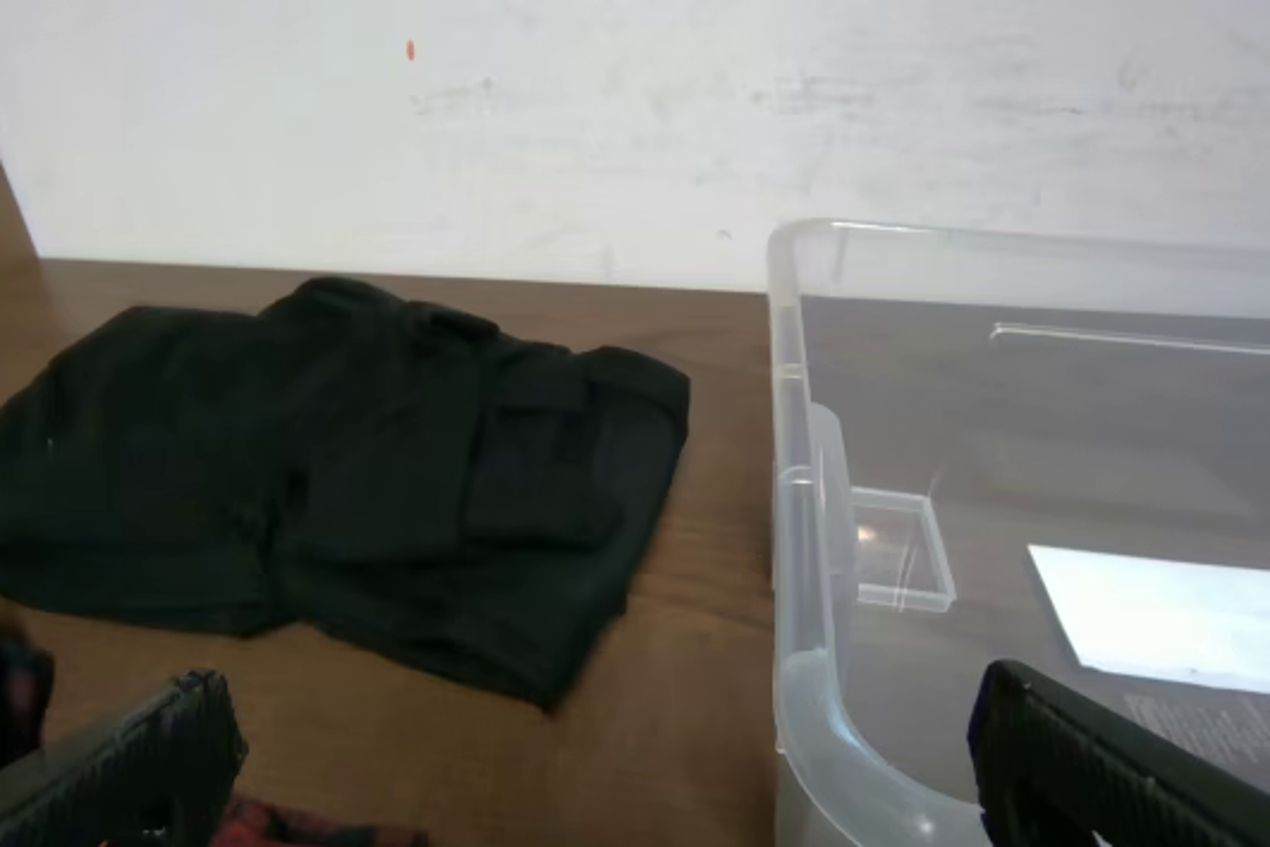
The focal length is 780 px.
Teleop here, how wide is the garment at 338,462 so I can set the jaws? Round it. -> Somewhere near 30 cm.
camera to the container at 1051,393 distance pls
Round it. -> Around 34 cm.
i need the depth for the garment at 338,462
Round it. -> 31 cm.
